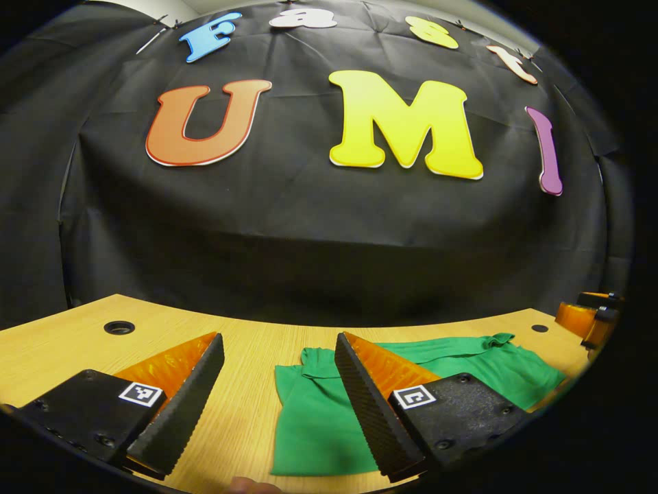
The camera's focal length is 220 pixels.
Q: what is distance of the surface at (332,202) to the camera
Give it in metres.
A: 0.391 metres from the camera.
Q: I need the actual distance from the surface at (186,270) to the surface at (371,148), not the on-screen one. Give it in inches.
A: approx 18.5 inches
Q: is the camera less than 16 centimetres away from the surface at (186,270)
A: no
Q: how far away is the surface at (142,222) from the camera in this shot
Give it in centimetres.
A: Around 35.1 centimetres.
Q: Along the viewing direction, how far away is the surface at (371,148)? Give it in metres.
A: About 0.389 metres from the camera.
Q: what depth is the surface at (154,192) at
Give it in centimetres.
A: About 34.0 centimetres from the camera.
